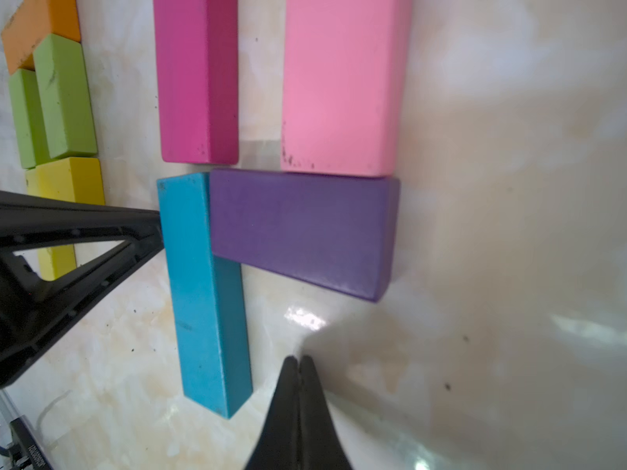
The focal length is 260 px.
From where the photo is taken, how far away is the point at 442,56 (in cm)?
6.6

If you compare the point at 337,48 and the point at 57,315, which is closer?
the point at 337,48

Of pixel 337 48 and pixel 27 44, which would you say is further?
pixel 27 44

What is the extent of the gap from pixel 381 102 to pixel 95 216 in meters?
0.10

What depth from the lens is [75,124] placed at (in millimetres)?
146

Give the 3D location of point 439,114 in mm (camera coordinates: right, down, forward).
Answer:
(32, -29, 68)

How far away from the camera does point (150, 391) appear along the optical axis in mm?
163

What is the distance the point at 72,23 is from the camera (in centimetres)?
14.3

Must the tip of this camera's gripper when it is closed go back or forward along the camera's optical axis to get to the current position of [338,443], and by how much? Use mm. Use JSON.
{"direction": "back", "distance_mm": 34}

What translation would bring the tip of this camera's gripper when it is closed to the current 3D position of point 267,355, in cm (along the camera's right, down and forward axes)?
(-1.6, -0.2, 1.3)

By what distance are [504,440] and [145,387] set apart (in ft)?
0.61

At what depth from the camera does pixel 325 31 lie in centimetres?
6.3

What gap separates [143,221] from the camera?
10.6 centimetres

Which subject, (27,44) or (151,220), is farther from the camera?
(27,44)

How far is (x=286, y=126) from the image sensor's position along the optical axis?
7.2 centimetres

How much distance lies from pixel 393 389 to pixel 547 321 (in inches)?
1.76

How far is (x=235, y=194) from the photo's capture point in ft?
0.28

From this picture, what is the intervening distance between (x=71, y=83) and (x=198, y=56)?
0.12 meters

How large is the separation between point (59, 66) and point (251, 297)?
0.17 meters

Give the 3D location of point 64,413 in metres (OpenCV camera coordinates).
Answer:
(-0.251, 0.169, 0.259)

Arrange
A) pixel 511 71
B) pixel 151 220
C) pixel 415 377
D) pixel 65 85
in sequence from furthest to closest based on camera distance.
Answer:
pixel 65 85, pixel 151 220, pixel 415 377, pixel 511 71

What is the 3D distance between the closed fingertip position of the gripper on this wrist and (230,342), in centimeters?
3.1

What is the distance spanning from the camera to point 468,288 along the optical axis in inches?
2.80

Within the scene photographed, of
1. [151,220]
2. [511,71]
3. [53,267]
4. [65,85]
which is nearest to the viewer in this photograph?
[511,71]

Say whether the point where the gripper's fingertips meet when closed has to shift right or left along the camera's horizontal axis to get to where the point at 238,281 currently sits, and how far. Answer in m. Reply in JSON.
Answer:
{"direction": "left", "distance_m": 0.027}

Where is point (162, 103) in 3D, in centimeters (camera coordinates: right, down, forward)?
(-5.8, -4.7, 9.6)

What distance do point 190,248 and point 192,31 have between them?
0.07 meters
